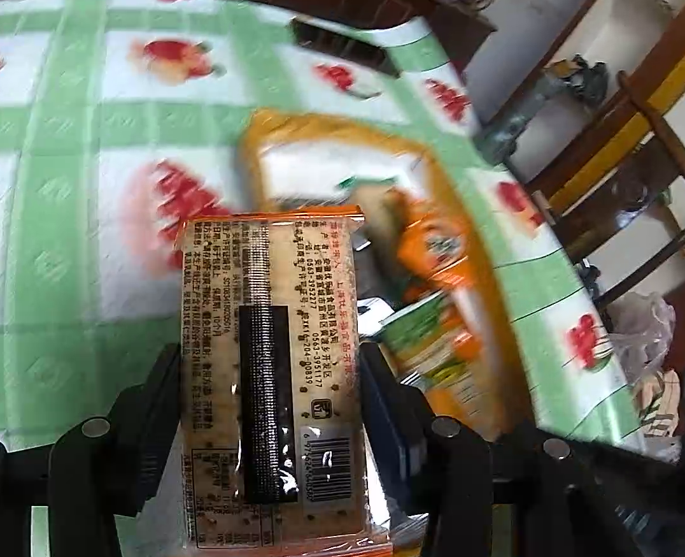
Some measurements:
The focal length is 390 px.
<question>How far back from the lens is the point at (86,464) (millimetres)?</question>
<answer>57 millimetres.</answer>
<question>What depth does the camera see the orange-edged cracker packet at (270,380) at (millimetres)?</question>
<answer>105 millimetres.</answer>
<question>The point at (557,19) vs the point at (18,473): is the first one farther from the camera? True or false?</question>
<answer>True.</answer>
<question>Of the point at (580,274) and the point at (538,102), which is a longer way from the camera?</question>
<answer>The point at (580,274).</answer>
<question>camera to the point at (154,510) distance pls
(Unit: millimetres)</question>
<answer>156 millimetres.</answer>
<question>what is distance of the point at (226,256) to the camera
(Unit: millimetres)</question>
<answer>119 millimetres.</answer>
